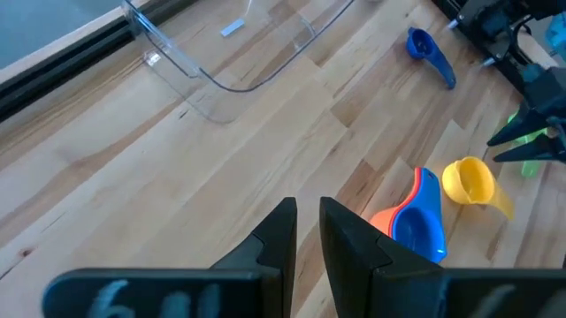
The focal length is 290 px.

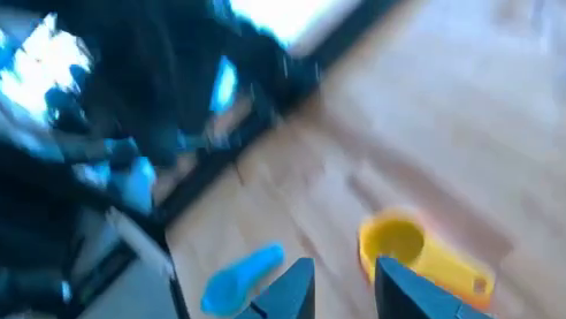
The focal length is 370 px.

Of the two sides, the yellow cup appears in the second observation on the right.
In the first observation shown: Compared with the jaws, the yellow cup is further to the right in the image.
